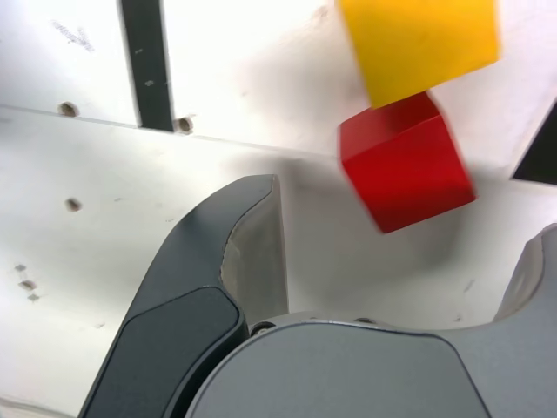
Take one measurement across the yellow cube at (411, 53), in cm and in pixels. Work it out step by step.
Real size ≈ 4.2 cm
Opposite edges: (354, 53), (499, 53)
Size in the image = 499 - 354 = 145 px
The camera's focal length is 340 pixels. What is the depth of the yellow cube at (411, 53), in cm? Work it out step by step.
Distance from the camera = focal length × real size / size in the image = 340 × 4.2 / 145 = 9.8 cm
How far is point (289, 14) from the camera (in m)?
0.139
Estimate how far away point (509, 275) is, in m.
0.198
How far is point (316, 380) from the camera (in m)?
0.052
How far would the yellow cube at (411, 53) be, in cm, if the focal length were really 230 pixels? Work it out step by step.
Distance from the camera = focal length × real size / size in the image = 230 × 4.2 / 145 = 6.7 cm
